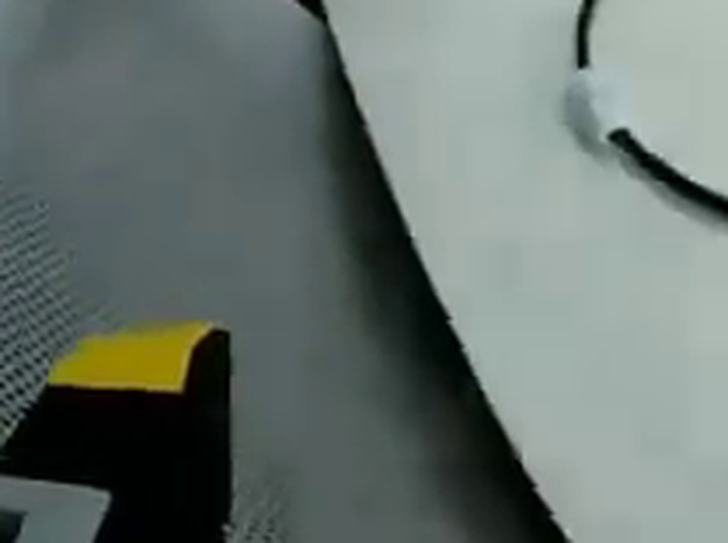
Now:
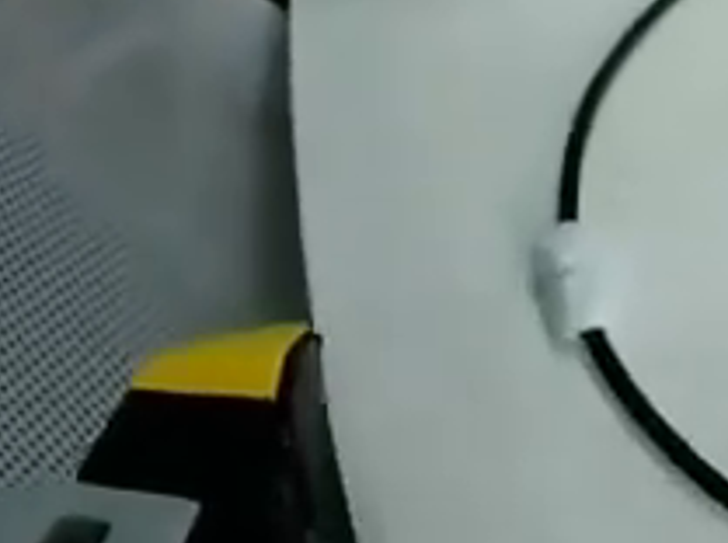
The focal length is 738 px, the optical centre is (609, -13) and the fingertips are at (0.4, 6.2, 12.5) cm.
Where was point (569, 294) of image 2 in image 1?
[597, 110]
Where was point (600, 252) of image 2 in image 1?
[616, 78]
